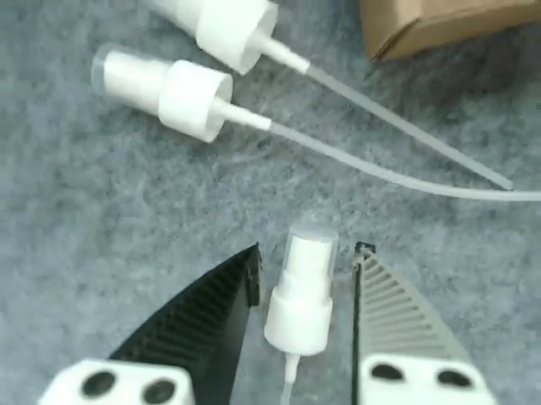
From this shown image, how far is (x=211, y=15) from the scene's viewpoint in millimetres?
111

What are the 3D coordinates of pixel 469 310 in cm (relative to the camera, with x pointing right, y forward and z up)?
(7.4, 14.2, -4.0)

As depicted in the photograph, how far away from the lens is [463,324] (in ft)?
0.471

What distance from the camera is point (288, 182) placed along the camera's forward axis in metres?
0.138

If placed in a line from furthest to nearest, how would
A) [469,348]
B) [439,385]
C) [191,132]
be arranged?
[469,348] → [191,132] → [439,385]

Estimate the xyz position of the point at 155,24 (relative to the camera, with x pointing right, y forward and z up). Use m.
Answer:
(-0.040, 0.131, 0.061)

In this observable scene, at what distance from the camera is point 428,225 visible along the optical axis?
5.40 inches

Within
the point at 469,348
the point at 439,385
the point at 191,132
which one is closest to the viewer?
the point at 439,385

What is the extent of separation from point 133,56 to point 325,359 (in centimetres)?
13.0

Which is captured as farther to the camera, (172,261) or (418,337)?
(172,261)

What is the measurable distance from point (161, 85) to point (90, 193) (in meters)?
0.056

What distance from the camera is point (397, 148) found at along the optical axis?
13.3 centimetres

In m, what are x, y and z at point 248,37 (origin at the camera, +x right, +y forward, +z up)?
(-0.006, 0.110, 0.047)

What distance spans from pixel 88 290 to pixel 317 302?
0.307 feet

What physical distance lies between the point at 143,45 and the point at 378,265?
0.355 feet

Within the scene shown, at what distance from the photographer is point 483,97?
0.416ft

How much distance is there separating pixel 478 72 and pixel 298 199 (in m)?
0.073

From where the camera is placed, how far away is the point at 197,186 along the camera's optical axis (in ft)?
0.465

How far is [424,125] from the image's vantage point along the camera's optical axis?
5.13 inches

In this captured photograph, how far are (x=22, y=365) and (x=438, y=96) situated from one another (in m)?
0.198

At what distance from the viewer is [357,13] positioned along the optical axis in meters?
0.125

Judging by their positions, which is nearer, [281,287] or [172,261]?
[281,287]

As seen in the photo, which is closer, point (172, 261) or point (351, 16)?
point (351, 16)
